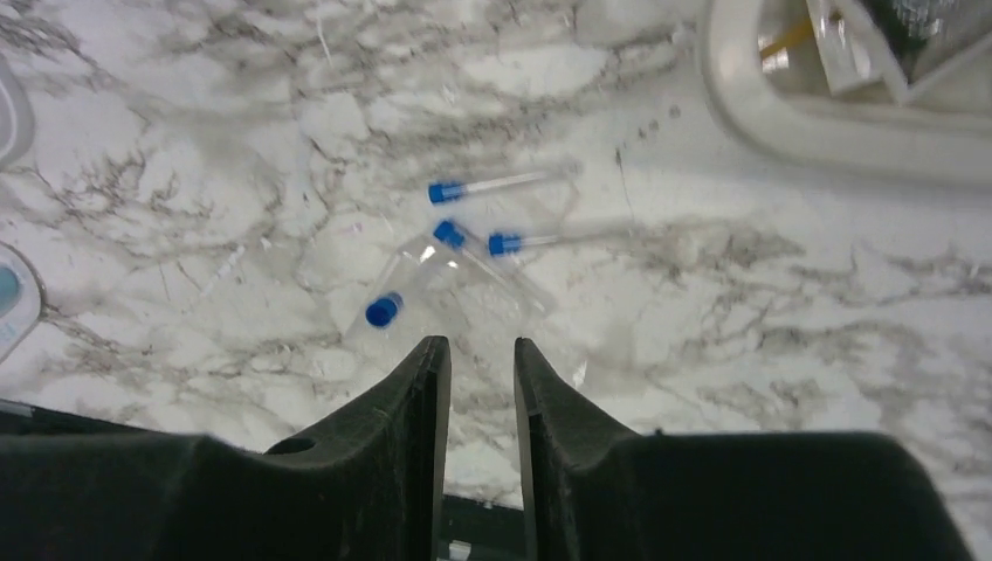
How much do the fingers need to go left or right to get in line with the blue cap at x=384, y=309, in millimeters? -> left by 48 millimeters
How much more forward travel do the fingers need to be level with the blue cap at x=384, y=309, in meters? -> approx. 0.061 meters
